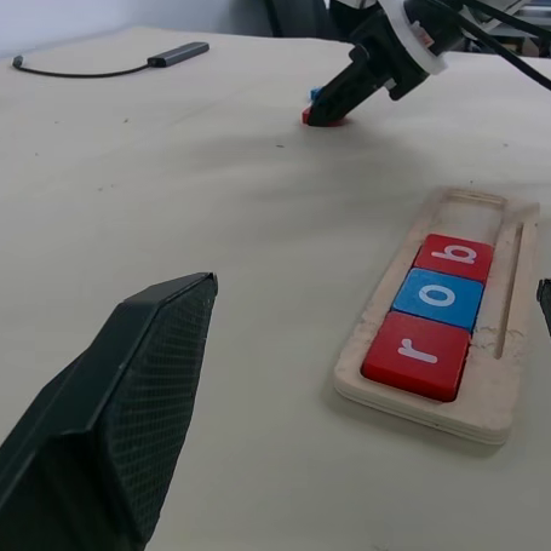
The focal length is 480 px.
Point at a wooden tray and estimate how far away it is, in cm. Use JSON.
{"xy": [481, 412], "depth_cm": 17.0}
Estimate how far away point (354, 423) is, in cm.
17.9
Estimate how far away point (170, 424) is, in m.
0.076
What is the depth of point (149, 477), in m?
0.069
